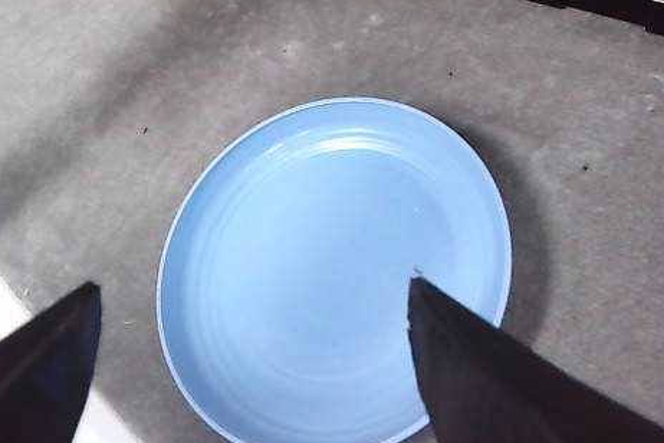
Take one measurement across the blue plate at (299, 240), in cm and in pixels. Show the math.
Physical span ~ 19.7 cm
Edge pixels: (218, 432), (440, 123)
Span in pixels = sqrt((440 - 218)**2 + (432 - 123)**2) = 380 px
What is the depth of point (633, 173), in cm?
31.7
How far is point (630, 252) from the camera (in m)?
0.301
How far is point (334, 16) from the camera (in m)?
0.461
